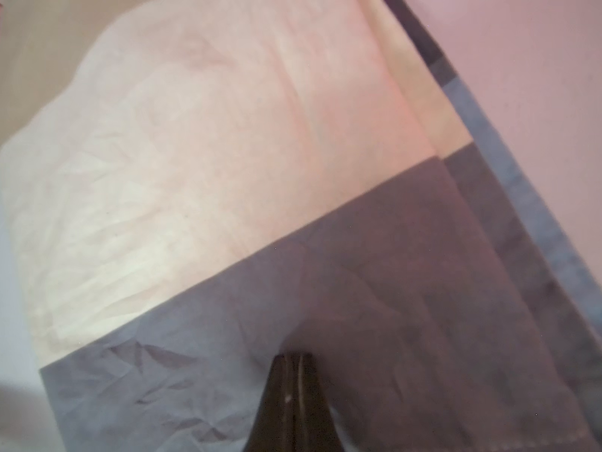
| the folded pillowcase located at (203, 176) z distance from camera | 9.9 centimetres. |
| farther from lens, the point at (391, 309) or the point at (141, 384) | The point at (141, 384). |
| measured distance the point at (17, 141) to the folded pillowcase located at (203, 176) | 12.2 centimetres. |
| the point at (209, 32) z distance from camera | 10.2 centimetres. |
